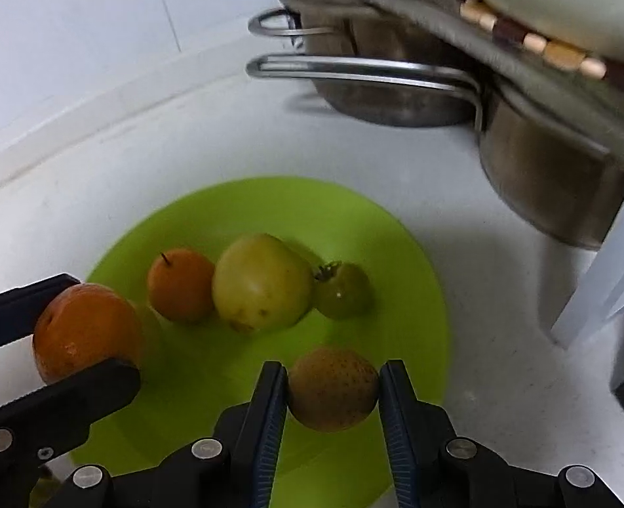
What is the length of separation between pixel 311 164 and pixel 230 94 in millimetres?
160

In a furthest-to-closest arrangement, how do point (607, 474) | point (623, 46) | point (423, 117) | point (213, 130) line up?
point (213, 130)
point (423, 117)
point (607, 474)
point (623, 46)

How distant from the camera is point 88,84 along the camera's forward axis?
376mm

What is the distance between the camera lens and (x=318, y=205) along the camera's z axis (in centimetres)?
24.9

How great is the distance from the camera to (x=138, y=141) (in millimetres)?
373

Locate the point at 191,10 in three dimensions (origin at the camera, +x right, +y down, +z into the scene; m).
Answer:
(-0.132, -0.260, 0.363)

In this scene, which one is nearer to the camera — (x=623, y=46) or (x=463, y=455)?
(x=463, y=455)

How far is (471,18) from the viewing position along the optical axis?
14.9 cm

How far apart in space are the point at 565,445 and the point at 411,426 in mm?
128

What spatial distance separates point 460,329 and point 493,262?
0.166ft

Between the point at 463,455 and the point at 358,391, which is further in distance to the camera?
the point at 358,391

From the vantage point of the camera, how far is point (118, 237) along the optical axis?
0.288 meters

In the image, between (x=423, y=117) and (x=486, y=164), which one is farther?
(x=423, y=117)

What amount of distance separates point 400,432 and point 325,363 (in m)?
0.033

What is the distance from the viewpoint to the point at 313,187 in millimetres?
254

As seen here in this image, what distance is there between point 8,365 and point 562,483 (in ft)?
1.066

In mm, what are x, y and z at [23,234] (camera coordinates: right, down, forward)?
(-279, -20, 319)

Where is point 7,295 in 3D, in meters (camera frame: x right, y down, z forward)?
(-0.110, 0.014, 0.115)

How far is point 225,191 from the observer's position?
0.875ft

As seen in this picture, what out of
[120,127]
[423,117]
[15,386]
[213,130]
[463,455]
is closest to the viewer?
[463,455]

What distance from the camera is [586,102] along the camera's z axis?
10.7 cm

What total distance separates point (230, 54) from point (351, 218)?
285 mm

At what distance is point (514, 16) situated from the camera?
130 mm
